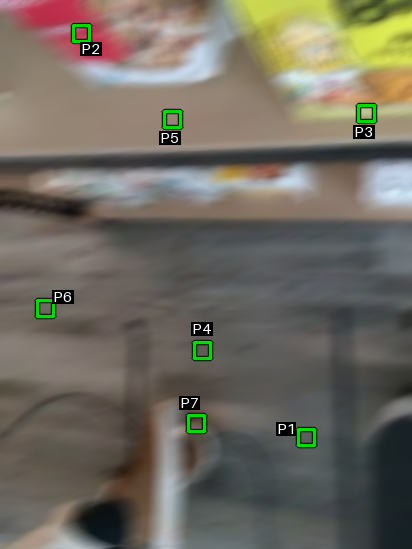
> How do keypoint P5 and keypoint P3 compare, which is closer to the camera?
keypoint P3
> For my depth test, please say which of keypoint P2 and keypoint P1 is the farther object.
keypoint P1
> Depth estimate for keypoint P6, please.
1326 mm
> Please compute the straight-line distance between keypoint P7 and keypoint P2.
991 mm
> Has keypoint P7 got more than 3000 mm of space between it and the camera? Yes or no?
no
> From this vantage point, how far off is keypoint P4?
1160 mm
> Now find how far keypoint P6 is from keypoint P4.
446 mm
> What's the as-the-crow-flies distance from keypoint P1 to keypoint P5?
866 mm
